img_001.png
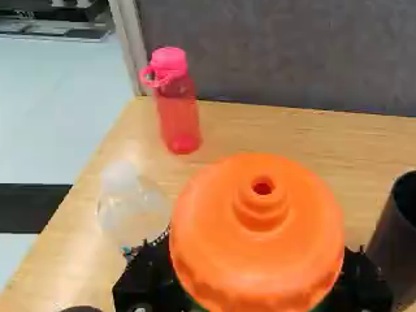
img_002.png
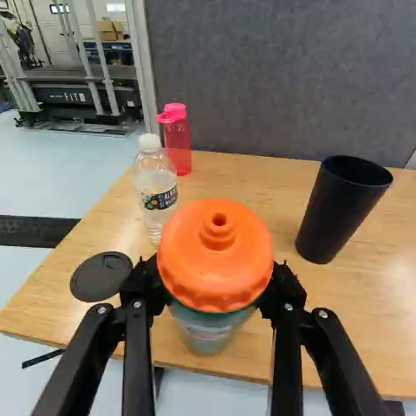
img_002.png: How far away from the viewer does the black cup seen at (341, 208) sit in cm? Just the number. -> 27.5
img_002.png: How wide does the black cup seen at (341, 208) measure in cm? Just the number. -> 8.1
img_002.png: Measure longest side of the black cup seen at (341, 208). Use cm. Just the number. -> 17.9
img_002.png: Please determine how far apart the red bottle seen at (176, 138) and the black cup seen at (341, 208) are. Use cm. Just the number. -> 38.8
